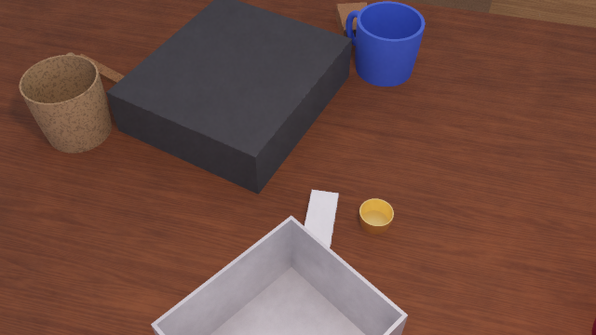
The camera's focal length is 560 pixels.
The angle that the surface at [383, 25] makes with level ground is 87 deg.
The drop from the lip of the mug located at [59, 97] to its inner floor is 3 inches.
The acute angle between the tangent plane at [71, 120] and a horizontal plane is 88 deg.
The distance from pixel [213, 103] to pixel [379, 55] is 10 inches.
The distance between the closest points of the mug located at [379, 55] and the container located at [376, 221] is 9 inches.
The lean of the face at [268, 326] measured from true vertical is 90 deg.
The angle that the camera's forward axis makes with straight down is 41 deg.
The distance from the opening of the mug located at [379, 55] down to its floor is 3 inches.
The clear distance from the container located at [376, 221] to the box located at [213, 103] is 5 inches.
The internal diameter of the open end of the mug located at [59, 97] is 4 inches.
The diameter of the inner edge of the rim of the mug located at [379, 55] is 3 inches.
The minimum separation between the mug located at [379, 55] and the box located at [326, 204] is 9 inches.
